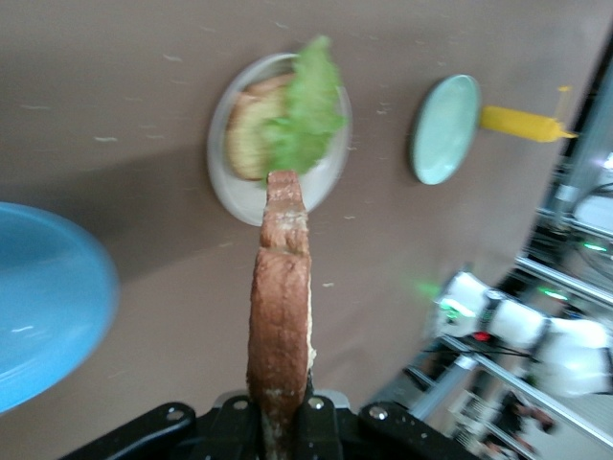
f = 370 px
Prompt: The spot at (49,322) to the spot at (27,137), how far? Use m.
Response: 0.168 meters

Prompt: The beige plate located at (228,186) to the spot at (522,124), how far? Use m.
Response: 0.597 meters

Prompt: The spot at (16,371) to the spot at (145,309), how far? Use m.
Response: 0.121 meters

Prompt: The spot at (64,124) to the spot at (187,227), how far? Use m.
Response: 0.154 meters

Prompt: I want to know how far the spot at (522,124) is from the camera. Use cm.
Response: 70.2 centimeters

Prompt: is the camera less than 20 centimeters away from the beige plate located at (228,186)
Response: No

